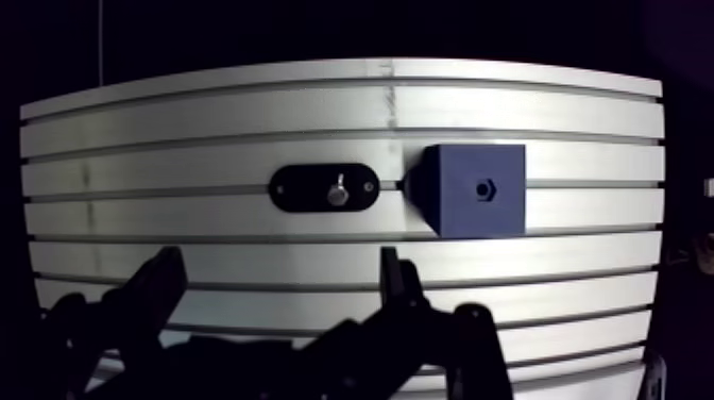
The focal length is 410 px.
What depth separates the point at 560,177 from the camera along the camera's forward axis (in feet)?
1.25

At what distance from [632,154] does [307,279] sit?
15.04 inches

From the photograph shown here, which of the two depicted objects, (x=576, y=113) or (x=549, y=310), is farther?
(x=549, y=310)

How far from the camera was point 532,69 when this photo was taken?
1.205 ft

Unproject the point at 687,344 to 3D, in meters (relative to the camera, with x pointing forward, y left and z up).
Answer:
(1.388, -1.616, -0.641)

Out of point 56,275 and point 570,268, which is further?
point 56,275

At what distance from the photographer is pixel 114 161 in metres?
0.39

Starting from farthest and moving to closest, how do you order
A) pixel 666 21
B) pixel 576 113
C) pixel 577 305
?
pixel 666 21, pixel 577 305, pixel 576 113

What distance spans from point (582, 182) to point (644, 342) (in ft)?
0.78

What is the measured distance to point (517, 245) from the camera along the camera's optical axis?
0.39 meters

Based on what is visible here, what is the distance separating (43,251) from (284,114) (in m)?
0.36

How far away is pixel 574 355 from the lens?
1.333ft

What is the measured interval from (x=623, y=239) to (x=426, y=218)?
0.24 m

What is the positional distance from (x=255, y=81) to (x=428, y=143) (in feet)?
0.59

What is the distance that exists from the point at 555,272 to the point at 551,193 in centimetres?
8.6

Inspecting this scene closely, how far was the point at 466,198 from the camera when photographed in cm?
31.7

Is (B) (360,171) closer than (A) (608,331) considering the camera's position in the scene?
Yes

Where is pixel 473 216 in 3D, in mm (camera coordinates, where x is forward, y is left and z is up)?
(319, -97, -4)

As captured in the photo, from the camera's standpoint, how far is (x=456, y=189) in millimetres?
317

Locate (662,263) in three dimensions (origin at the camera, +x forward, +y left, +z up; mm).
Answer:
(1349, -1313, -221)

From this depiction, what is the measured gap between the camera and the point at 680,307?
4.494 feet

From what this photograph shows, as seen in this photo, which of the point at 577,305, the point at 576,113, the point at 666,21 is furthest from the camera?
the point at 666,21

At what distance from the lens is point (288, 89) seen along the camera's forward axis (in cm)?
38.0
